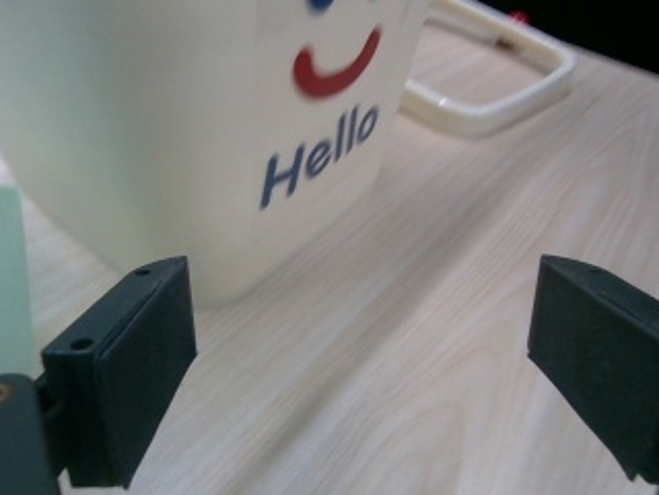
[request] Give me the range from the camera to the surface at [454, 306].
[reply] Looks like 18.6 centimeters.
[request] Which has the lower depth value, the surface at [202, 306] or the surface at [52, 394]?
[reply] The surface at [52, 394].
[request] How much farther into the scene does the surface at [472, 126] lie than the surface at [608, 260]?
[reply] It's 6.5 centimeters farther away.
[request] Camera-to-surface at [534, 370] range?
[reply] Roughly 16.9 centimeters.
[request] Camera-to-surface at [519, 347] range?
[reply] Around 17.6 centimeters.
